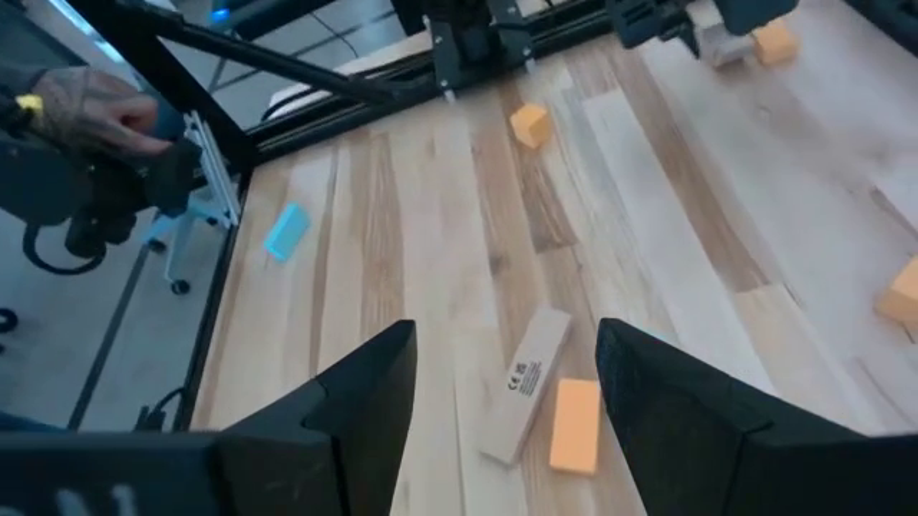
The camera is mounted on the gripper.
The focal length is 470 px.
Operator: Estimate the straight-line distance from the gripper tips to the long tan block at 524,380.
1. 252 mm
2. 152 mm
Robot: 1
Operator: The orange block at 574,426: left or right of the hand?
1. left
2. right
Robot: 2
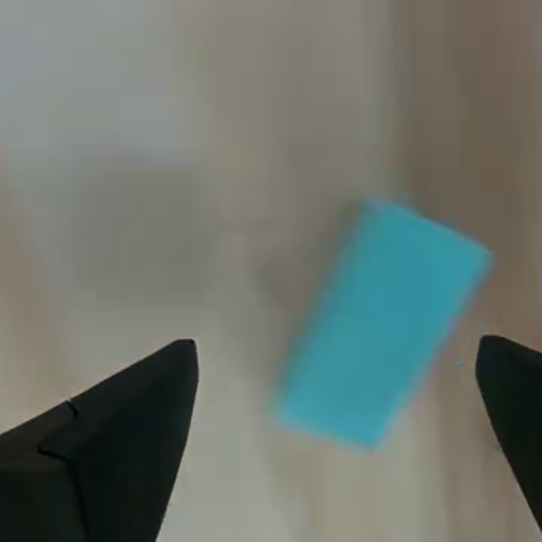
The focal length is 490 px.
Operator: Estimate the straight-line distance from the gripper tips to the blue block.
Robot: 20 mm
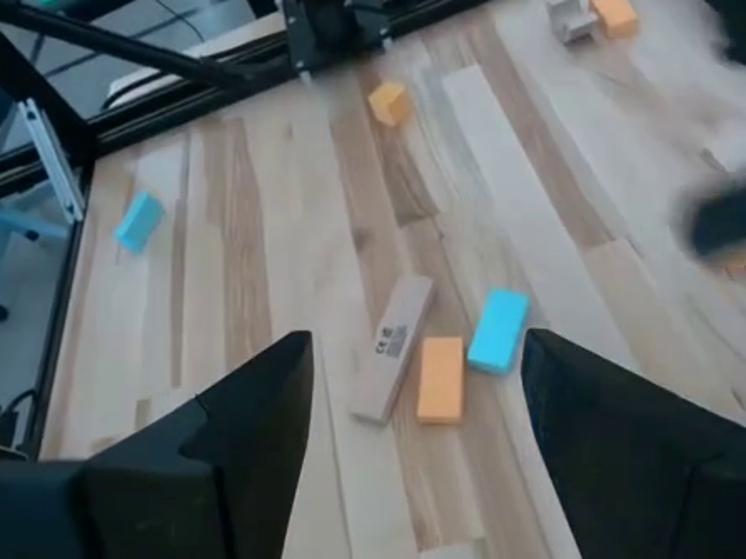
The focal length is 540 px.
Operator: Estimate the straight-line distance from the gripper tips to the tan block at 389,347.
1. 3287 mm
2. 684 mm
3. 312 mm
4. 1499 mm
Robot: 3
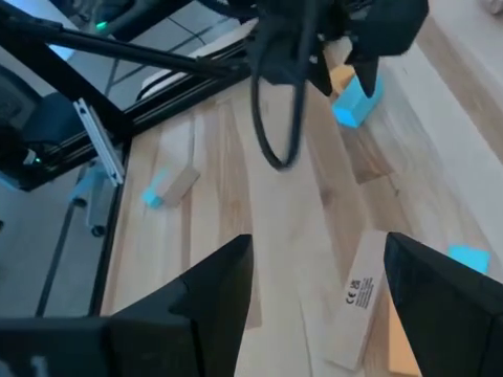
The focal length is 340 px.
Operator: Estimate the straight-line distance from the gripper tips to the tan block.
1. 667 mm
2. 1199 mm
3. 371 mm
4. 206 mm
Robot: 4
